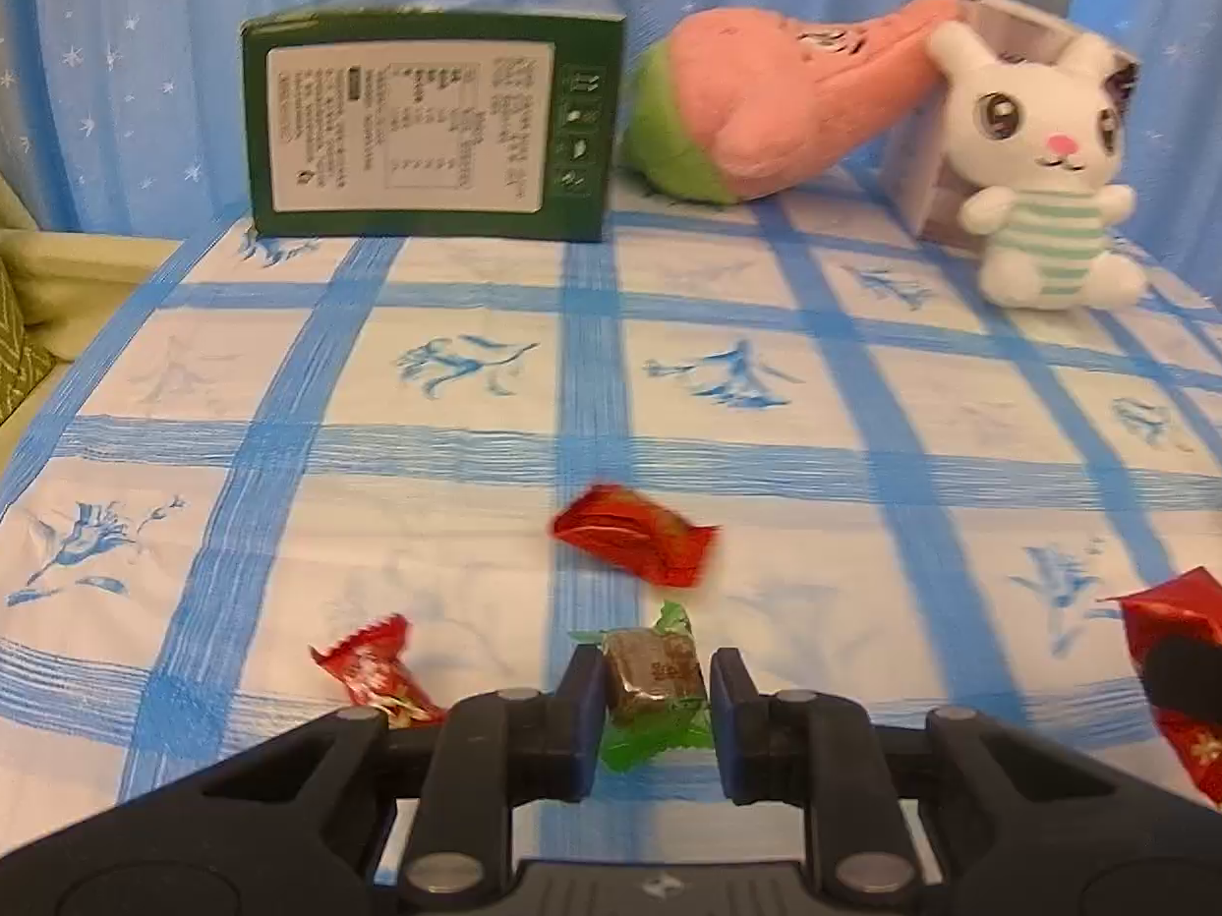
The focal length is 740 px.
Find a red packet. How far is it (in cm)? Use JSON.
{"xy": [611, 522], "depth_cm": 22.1}
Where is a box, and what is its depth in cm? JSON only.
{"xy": [393, 109], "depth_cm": 32.4}
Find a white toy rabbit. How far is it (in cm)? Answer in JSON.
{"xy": [1032, 132], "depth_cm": 35.2}
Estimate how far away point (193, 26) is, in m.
0.641
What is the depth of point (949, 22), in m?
0.378
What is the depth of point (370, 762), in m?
0.083
